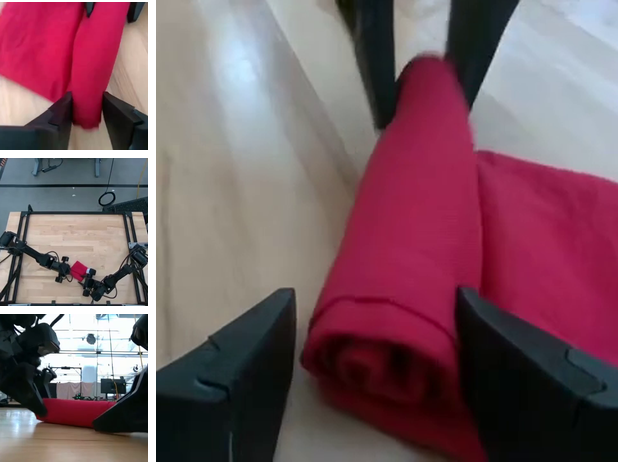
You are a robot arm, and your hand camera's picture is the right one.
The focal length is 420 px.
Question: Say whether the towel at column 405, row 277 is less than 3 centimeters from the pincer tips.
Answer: Yes

